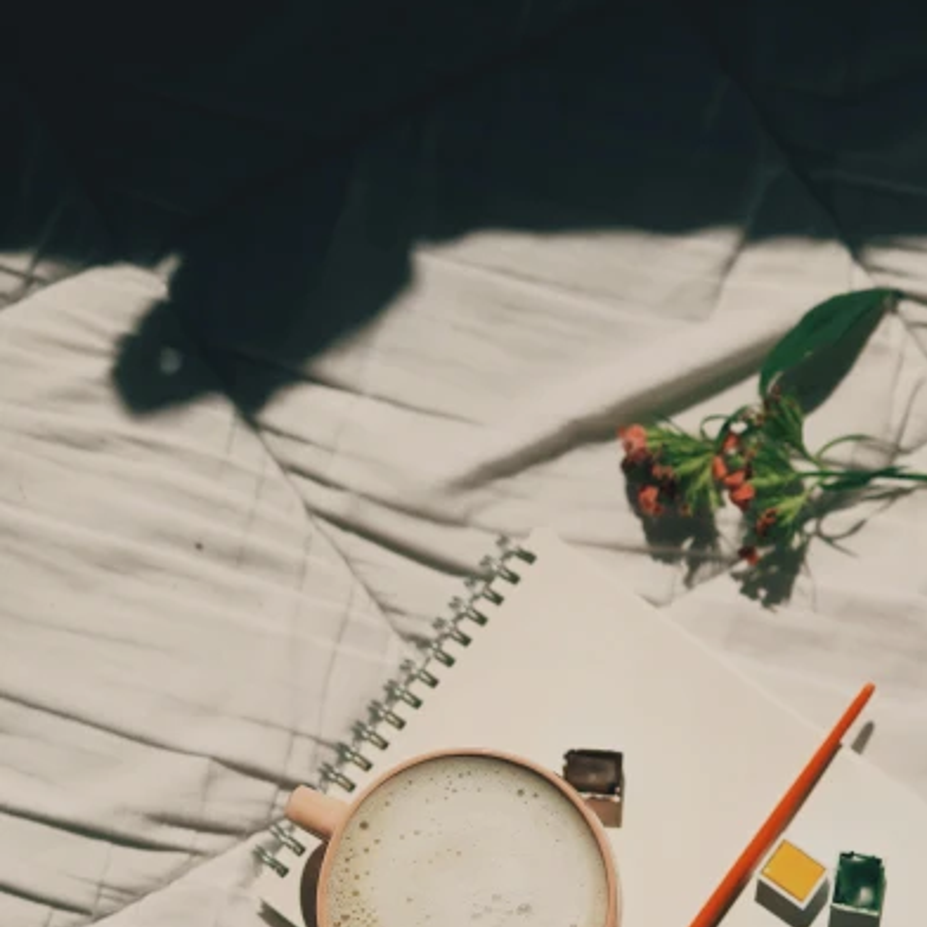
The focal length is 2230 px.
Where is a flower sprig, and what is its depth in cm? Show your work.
Position in the image: (772, 450)
Edge pixels: (658, 521), (890, 299)
Size in the image = sqrt((890 - 658)^2 + (521 - 299)^2) = 321 px
True size ≈ 10.0 cm
Distance from the camera = focal length * true size / size in the image = 2230 * 10.0 / 321 = 69.5 cm
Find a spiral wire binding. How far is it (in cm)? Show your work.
Position in the image: (407, 689)
Edge pixels: (266, 866), (521, 545)
Size in the image = sqrt((521 - 266)^2 + (866 - 545)^2) = 410 px
True size ≈ 12.6 cm
Distance from the camera = focal length * true size / size in the image = 2230 * 12.6 / 410 = 68.5 cm
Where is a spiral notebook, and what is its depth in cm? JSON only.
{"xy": [670, 859], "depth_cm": 66.9}
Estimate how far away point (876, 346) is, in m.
0.710
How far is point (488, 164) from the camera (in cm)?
71.8
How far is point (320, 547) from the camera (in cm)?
70.1
